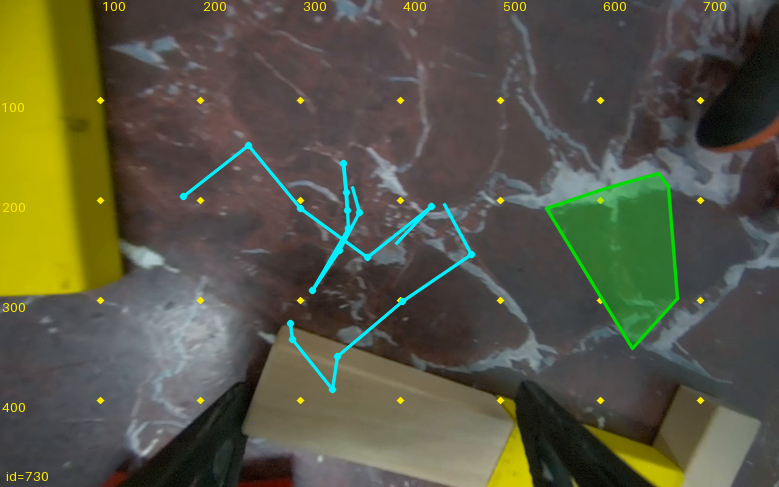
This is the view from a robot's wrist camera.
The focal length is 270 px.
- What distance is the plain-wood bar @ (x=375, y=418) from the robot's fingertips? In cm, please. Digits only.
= 0.8
